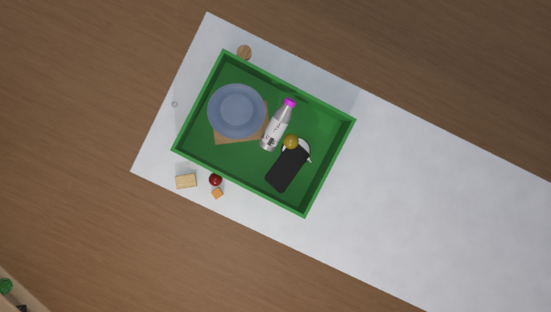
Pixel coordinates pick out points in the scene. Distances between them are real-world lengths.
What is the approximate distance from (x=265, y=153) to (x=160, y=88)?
0.98 meters

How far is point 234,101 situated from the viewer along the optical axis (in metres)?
1.13

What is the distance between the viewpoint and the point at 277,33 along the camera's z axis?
2.05m

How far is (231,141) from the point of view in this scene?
1.16 metres

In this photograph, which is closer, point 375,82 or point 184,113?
point 184,113

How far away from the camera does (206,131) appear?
1.24 m

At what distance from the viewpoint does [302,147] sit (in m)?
1.20

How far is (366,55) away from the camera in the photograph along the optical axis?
2088 mm

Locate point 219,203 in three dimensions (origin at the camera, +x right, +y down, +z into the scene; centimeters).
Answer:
(-16.2, 13.8, 125.0)

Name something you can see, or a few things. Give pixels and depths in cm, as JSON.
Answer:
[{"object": "phone", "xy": [286, 168], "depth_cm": 117.3}, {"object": "bottle", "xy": [277, 125], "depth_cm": 110.7}, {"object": "block", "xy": [185, 180], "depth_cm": 121.7}, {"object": "cylinder", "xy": [244, 52], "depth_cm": 121.1}]

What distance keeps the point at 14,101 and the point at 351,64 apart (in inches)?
62.93

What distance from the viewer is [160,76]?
202.0cm

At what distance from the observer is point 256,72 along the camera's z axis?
3.843ft

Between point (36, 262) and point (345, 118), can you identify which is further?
point (36, 262)

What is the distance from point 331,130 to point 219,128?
13.18 inches

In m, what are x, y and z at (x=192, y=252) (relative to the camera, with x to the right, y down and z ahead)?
(-0.398, 0.464, 2.060)

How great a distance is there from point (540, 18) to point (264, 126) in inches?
69.11

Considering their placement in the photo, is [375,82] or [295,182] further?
[375,82]
